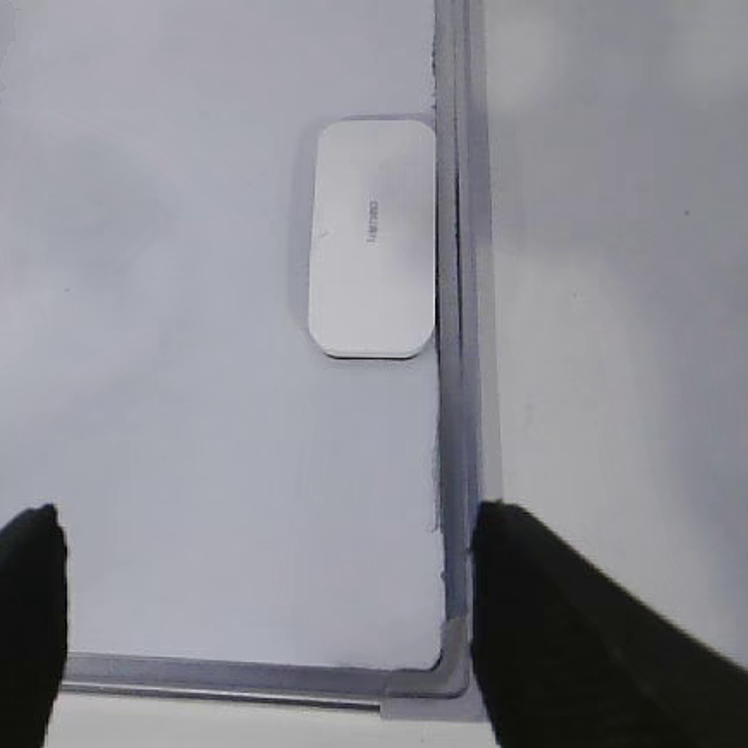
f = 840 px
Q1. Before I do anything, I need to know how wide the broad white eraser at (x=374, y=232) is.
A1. 6.2 centimetres

